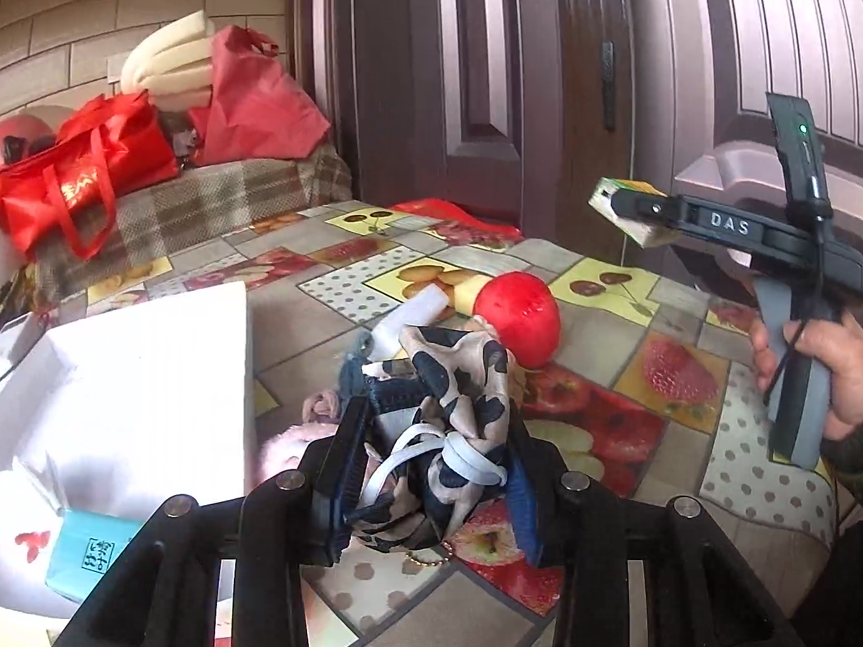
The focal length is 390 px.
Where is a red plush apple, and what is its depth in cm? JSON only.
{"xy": [516, 305], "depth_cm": 24.1}
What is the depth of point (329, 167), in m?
0.79
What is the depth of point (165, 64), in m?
0.53
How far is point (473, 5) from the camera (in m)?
0.66
